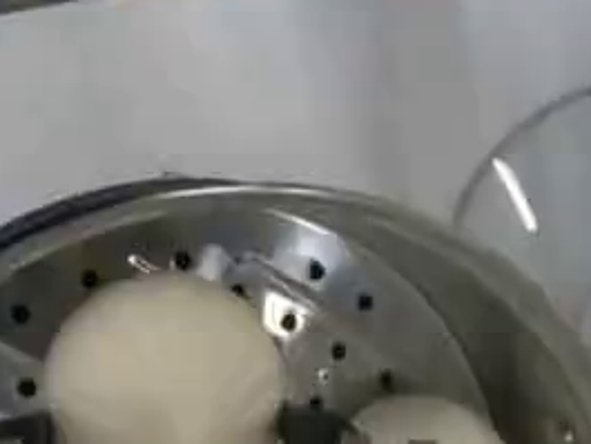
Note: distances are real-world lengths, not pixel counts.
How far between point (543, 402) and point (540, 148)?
27.7 centimetres

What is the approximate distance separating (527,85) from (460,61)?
5.1cm

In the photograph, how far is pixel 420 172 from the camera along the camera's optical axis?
496mm

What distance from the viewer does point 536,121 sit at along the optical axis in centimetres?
52.5

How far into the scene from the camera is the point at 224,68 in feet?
1.448

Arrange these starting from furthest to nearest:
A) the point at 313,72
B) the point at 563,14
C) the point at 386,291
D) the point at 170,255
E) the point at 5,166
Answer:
the point at 563,14, the point at 313,72, the point at 5,166, the point at 386,291, the point at 170,255

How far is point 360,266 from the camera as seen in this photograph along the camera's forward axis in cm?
29.9

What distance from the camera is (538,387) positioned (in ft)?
0.912

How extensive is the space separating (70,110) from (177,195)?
0.758ft

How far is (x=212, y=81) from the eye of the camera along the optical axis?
43.9 cm

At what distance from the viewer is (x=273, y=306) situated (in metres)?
0.288

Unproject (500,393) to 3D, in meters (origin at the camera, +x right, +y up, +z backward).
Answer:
(0.078, -0.067, -0.304)

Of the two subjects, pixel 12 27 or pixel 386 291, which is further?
pixel 12 27

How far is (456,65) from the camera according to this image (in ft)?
1.659

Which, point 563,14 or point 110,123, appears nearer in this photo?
point 110,123

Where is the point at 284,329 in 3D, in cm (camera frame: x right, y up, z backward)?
(-0.6, -4.2, -29.1)

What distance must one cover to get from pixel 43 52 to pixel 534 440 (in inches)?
12.09

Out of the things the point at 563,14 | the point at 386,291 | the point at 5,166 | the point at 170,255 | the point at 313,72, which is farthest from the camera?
the point at 563,14

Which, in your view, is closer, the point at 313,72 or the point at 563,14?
the point at 313,72

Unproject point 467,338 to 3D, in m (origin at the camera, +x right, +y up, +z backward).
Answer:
(0.065, -0.046, -0.303)

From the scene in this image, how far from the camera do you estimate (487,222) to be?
508mm

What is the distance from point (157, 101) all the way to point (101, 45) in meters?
0.045

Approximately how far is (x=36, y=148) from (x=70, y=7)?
0.270 feet
